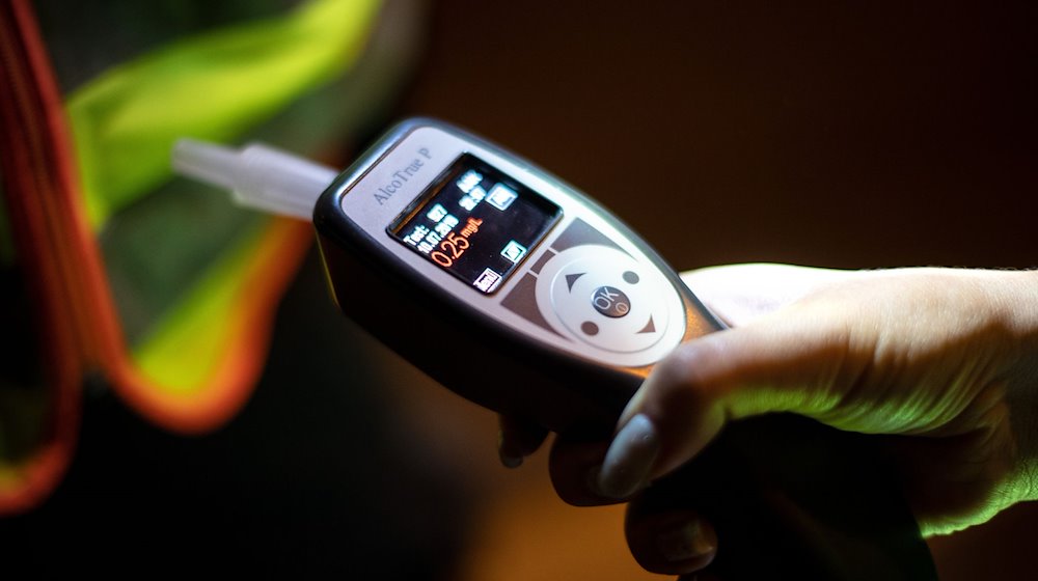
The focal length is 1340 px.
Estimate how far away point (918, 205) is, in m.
0.486
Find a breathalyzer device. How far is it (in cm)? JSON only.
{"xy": [500, 279], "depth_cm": 34.4}
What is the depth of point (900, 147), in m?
0.491
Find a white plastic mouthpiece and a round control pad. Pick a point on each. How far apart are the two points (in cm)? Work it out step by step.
White plastic mouthpiece: at (255, 174), depth ≈ 38.6 cm
Round control pad: at (610, 301), depth ≈ 34.6 cm
Difference in the image plane ≈ 10.5 cm
Depth difference = 38.6 - 34.6 = 4.0 cm
Total distance = √(difference in the image plane² + depth difference²) = √(10.5² + 4.0²) = 11.2 cm
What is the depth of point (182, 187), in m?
0.452
